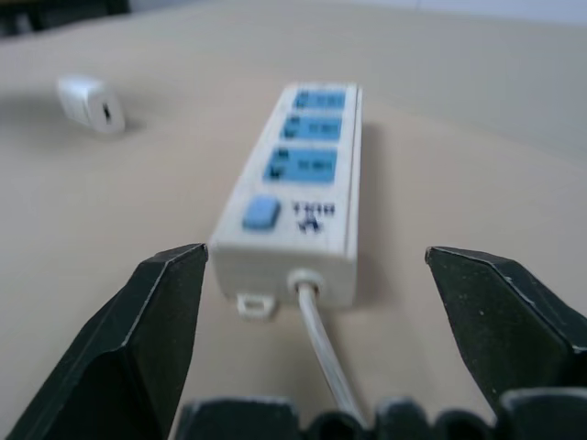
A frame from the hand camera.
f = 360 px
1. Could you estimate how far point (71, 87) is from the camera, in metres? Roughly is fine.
0.27 m
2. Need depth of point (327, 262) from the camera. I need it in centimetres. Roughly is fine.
14 cm
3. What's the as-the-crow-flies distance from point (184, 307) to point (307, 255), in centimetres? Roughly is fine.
6 cm
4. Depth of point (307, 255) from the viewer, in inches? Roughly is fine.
5 in
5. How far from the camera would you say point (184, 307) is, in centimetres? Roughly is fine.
8 cm
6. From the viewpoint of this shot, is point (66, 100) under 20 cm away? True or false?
false
